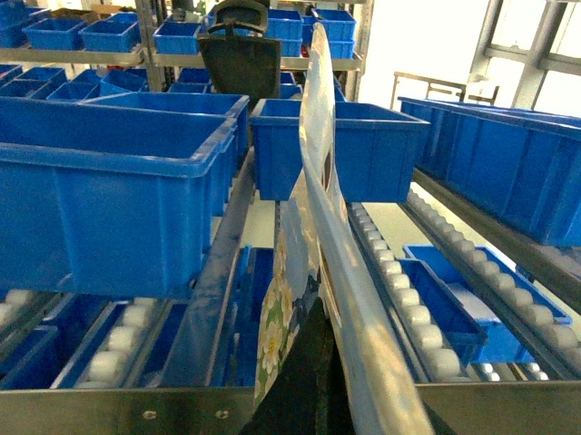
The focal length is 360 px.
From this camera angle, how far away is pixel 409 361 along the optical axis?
39.4 centimetres

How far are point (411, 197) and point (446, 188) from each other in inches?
3.08

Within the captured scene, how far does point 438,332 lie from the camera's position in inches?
15.78

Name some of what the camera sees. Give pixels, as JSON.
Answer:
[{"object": "flower-printed bag", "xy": [313, 227]}]

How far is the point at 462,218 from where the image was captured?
2.536 feet

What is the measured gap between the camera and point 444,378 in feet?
1.166

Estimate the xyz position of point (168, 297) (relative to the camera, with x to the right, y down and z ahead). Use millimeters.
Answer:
(-145, 82, 407)

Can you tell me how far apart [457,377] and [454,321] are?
0.618 meters

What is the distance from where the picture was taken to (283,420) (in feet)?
0.202

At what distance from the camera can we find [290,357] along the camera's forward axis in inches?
2.88

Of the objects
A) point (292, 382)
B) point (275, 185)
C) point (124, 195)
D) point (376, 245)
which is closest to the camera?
point (292, 382)

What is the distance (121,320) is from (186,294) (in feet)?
0.274

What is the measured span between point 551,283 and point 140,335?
0.563 m

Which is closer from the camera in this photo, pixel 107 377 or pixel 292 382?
pixel 292 382

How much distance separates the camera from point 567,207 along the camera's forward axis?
1.755 feet

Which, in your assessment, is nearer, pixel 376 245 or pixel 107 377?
pixel 107 377

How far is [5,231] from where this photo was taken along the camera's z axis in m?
0.376

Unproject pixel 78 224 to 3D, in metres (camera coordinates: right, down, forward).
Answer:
(-0.227, -0.001, 0.375)
